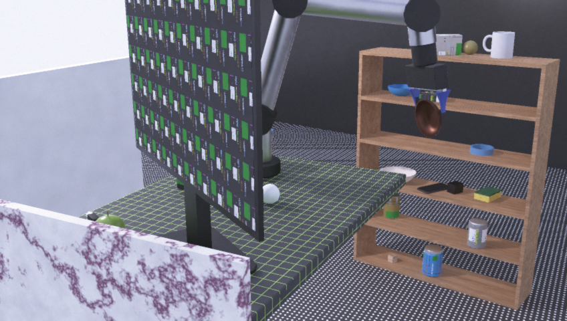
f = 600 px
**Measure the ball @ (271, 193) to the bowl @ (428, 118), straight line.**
46 cm

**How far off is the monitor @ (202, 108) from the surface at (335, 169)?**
Estimated: 72 cm.

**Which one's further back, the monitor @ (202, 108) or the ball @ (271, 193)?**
I'd go with the ball.

